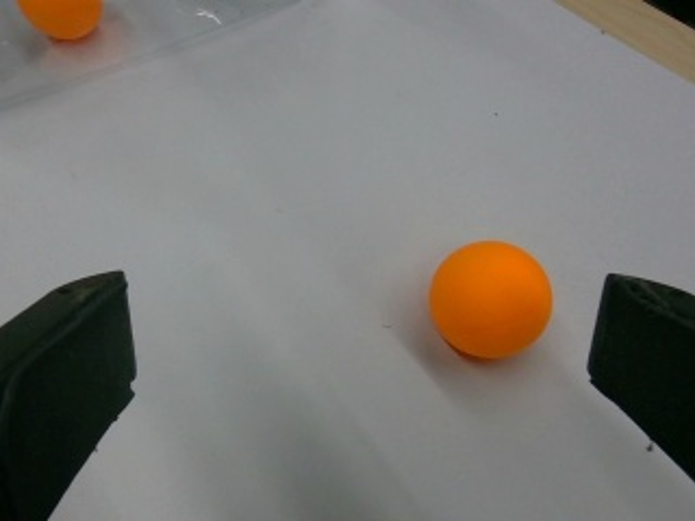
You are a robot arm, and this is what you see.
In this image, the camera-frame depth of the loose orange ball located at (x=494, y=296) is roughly 15 cm.
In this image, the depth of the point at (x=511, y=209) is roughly 21 cm.
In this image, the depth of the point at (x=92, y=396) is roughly 7 cm.
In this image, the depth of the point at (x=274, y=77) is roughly 24 cm.
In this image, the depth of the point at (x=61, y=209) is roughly 19 cm.
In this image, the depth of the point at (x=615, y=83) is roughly 26 cm.
